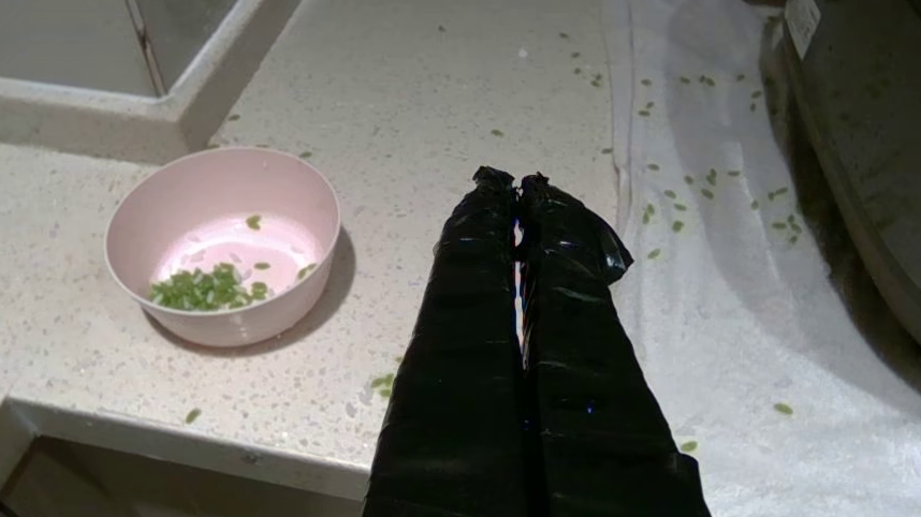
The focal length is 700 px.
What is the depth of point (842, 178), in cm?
38.0
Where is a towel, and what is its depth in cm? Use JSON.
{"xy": [916, 495], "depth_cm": 31.3}
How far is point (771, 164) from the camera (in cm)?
46.1
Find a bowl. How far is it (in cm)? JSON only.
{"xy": [238, 205], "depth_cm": 41.4}
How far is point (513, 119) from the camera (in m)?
0.496
